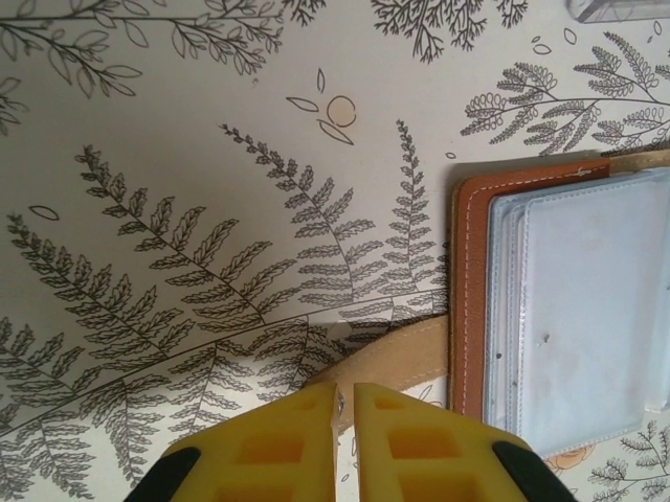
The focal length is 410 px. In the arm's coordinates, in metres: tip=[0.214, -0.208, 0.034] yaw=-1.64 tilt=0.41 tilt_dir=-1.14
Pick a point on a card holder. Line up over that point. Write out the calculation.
Card holder: at (578, 337)
Spot straight below the gripper: (316, 355)
Offset right in the picture ≈ 0.087 m
Offset up in the picture ≈ -0.006 m (measured in the arm's xy plane; from this camera angle, the point appears above the landing spot)
Picture right, in the arm's axes = (cos(yaw), sin(yaw)) = (cos(-1.64), sin(-1.64)) = (-0.069, -0.998)
Picture up, in the arm's axes = (-sin(yaw), cos(yaw)) = (0.998, -0.069)
Move = offset right × picture right + offset up × picture up = 0.087 × (-0.069, -0.998) + (-0.006) × (0.998, -0.069) = (-0.012, -0.086) m
Goal = tip + move = (0.214, -0.208) + (-0.012, -0.086) = (0.202, -0.294) m
Distance to move = √((-0.012)² + (-0.086)²) = 0.087 m
Already lined up (within 0.02 m)? 0.087 ≥ 0.02, so no
